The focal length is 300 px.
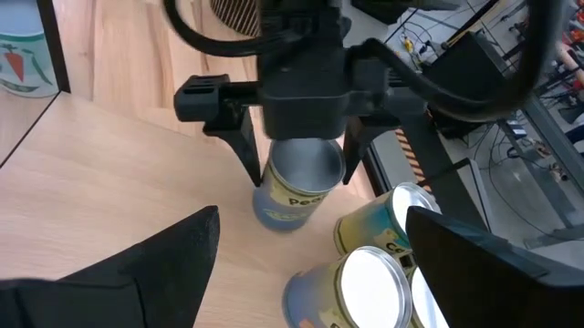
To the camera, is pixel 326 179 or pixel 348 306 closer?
pixel 348 306

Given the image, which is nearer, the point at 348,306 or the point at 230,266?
the point at 348,306

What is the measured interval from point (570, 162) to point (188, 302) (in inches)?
96.73

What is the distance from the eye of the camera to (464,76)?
2.112 meters

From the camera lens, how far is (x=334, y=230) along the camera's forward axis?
0.357m

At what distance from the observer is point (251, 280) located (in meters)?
0.287

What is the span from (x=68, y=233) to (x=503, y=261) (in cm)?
28.7

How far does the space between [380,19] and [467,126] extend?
51.70 inches

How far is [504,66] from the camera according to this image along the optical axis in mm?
2030

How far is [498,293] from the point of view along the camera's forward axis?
0.222 feet

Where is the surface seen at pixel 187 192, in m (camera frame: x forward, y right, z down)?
(0.299, -0.103, 0.027)

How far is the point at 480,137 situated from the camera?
2496 millimetres

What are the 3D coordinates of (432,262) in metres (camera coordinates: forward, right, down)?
(0.092, 0.045, 0.030)

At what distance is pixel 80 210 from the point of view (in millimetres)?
249

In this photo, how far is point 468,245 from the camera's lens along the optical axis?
76mm

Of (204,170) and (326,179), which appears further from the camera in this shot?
(204,170)

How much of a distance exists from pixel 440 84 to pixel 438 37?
4.251ft
